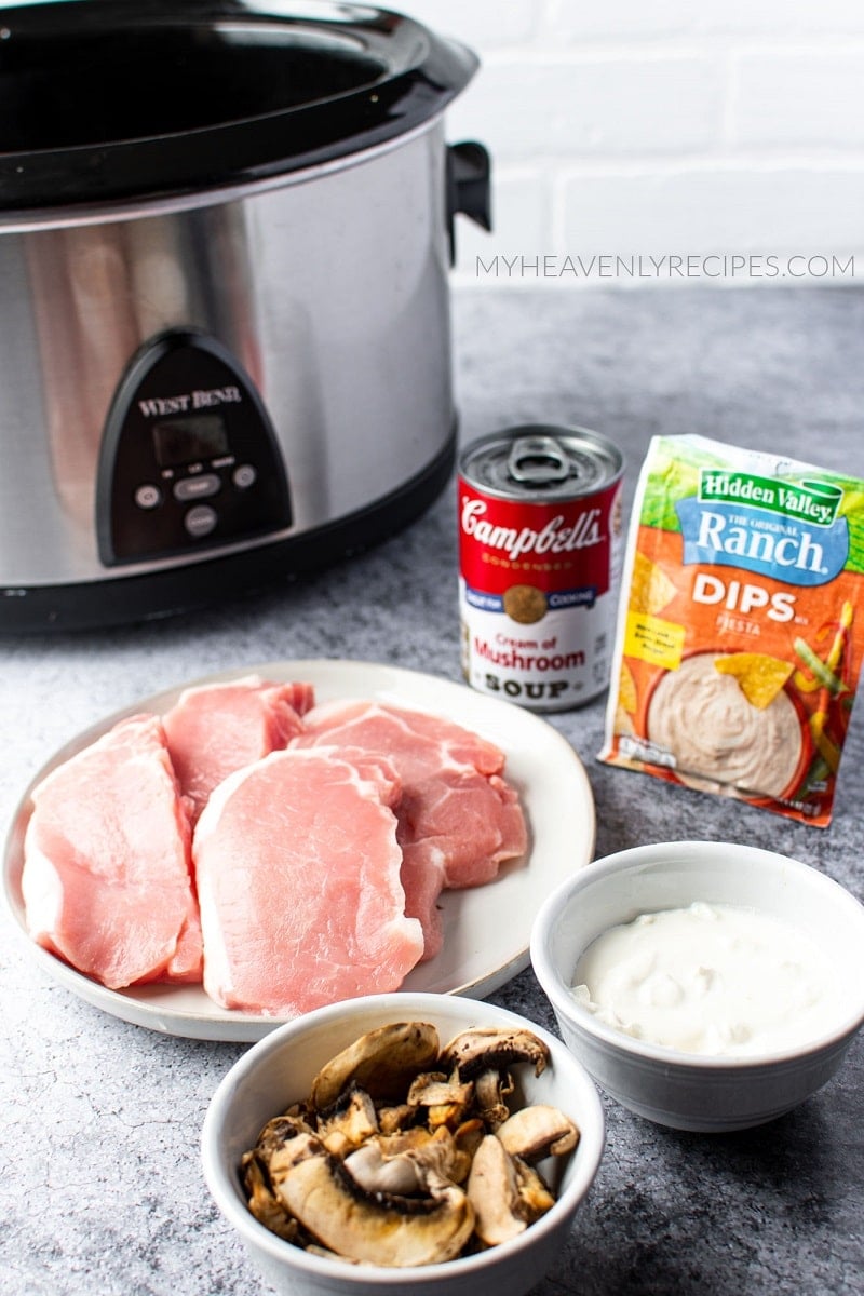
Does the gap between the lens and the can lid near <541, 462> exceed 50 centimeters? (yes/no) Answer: Yes
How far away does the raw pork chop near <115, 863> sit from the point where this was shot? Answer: 73.4 centimeters
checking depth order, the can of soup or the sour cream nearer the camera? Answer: The sour cream
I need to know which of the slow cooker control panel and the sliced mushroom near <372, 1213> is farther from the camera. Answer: The slow cooker control panel
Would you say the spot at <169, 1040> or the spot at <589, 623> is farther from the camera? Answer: The spot at <589, 623>
